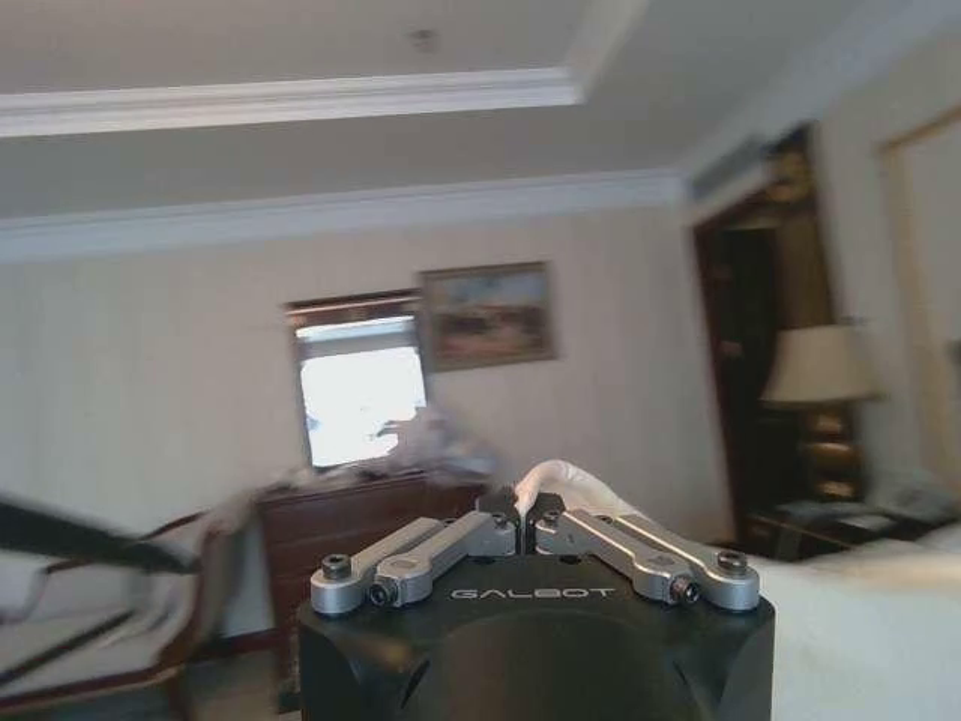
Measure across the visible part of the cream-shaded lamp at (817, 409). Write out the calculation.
Real size ≈ 62.9 cm
Edges: (808, 466), (832, 325)
Size in pixels = √((832 − 808)² + (466 − 325)²) = 143 px
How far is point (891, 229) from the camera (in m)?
2.319
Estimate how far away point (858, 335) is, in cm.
254.8
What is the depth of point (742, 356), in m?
3.638
